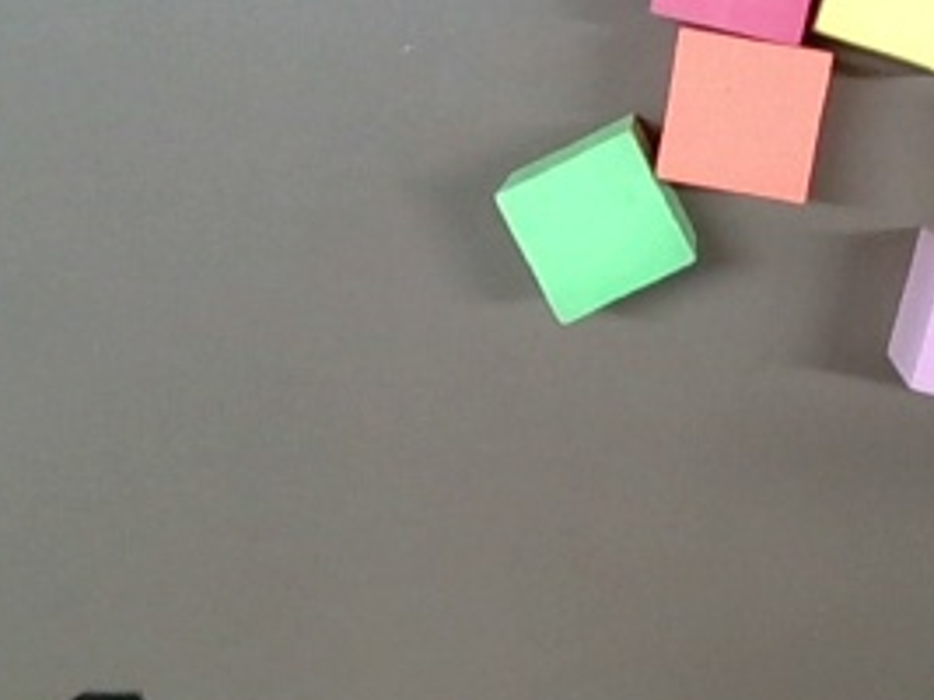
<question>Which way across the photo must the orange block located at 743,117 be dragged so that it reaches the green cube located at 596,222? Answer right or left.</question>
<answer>left</answer>
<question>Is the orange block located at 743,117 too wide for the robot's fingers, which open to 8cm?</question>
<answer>Nope</answer>
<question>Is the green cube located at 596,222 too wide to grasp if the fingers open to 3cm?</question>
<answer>Yep</answer>
